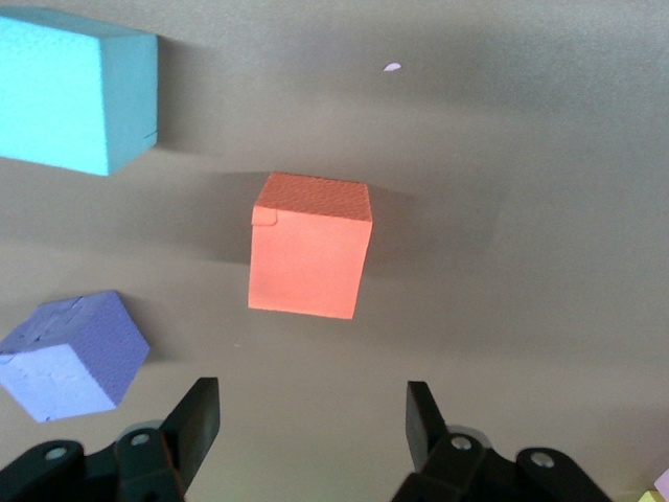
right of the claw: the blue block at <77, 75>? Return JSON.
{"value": false}

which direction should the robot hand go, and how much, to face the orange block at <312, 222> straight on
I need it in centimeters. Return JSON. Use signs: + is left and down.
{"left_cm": 0.3, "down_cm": -7.5}

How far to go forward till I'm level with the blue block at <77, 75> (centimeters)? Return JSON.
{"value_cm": 1.5}

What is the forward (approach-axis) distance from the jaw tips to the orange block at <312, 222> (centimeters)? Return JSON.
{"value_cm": 4.5}

